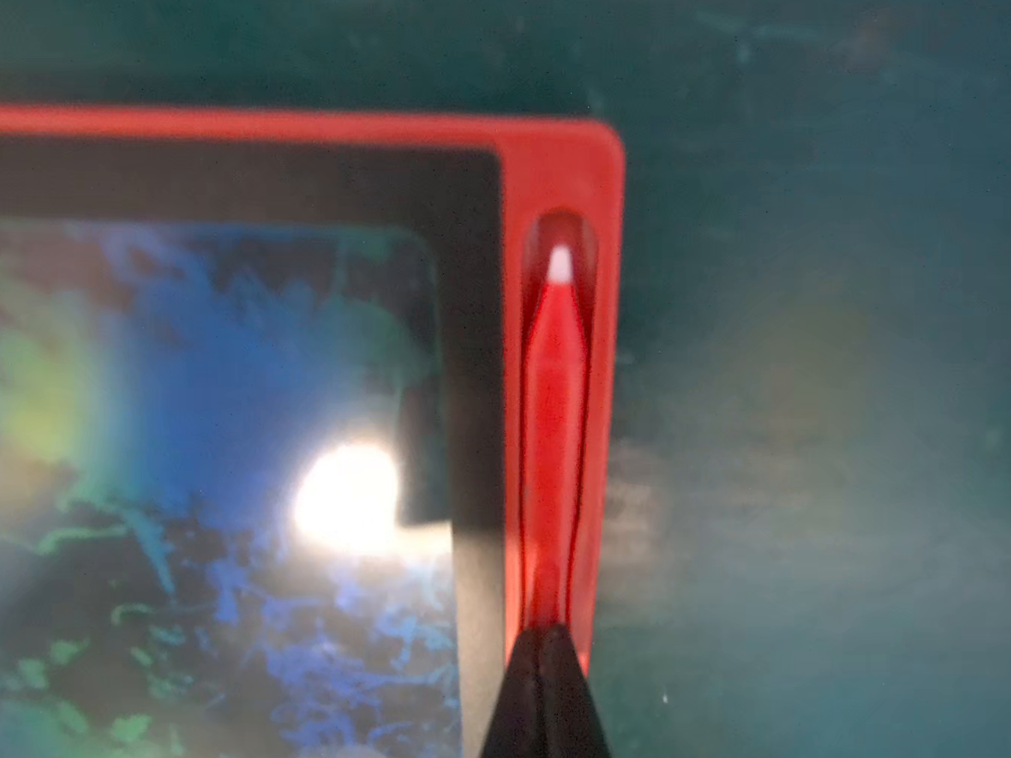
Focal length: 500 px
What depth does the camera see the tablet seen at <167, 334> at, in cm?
7.2 cm
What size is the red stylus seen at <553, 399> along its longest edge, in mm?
61 mm
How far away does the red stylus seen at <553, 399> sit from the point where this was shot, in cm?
7.4 cm
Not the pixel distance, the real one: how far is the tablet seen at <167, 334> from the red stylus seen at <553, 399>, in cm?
5.6 cm
